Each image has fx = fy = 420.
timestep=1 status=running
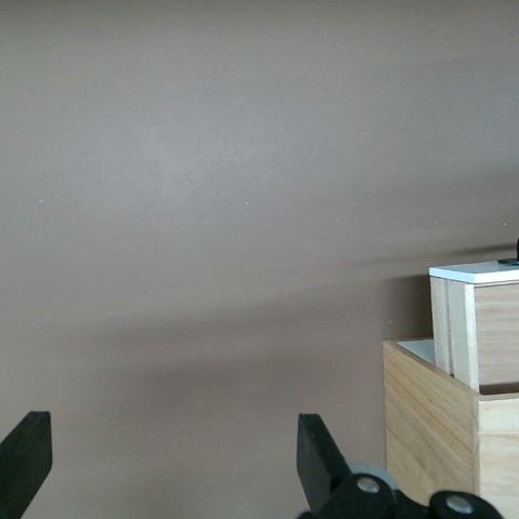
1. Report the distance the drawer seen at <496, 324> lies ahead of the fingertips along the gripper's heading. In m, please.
Looks like 0.288 m.
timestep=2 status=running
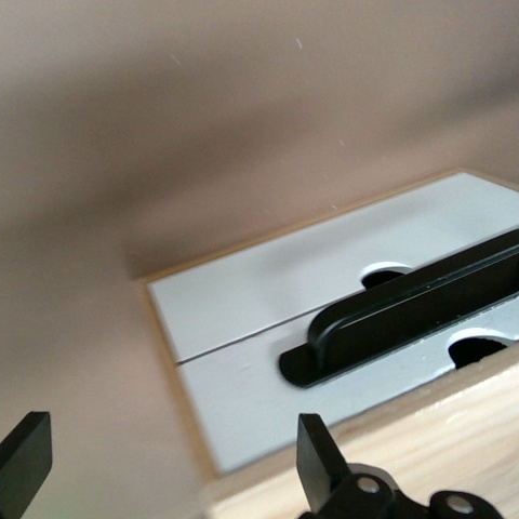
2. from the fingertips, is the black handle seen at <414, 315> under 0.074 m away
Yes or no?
No.
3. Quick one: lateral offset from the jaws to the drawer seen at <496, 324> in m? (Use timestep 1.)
Probably 0.331 m right.
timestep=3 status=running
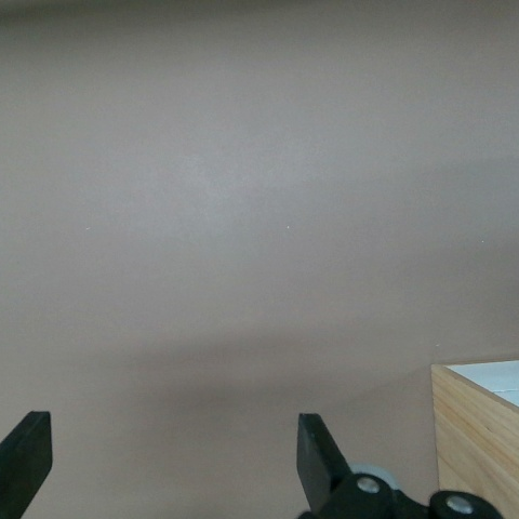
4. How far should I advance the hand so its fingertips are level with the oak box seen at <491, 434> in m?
Roughly 0.261 m.
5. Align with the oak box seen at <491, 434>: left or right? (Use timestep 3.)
Confirmed: right.
